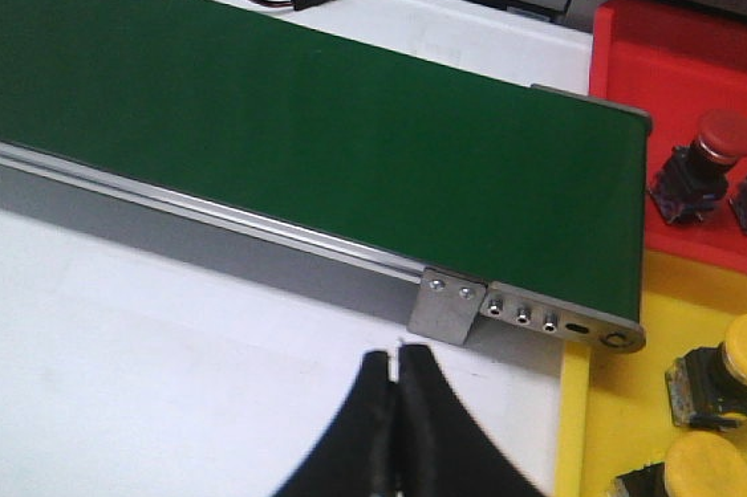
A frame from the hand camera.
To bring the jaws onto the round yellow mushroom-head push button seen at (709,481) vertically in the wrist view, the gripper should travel 13 centimeters down.
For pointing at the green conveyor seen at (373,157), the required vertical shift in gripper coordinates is down.
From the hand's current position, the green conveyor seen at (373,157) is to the left.
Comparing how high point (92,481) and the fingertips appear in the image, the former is lower.
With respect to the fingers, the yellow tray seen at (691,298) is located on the right.
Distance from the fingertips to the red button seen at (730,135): 35 centimeters.
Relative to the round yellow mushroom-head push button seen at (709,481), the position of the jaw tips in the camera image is higher.
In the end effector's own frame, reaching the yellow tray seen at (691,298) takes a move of 19 centimeters right, 12 centimeters down and 26 centimeters forward.
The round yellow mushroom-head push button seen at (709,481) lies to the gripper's right.
